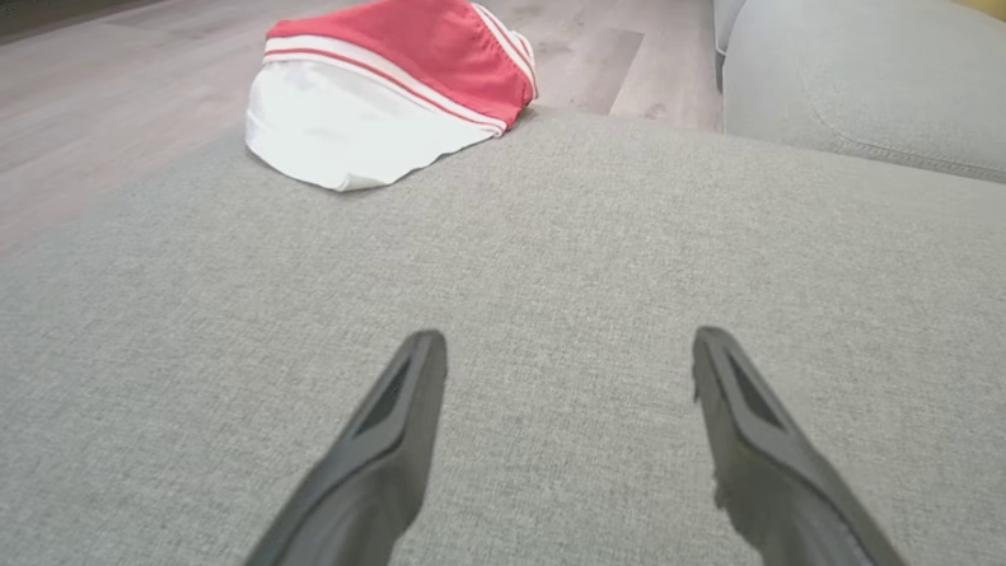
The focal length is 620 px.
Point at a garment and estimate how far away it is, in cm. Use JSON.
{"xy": [398, 78], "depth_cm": 39.5}
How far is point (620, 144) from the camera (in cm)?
41.8
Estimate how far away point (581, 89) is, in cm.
167.6
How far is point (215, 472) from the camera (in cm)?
19.2
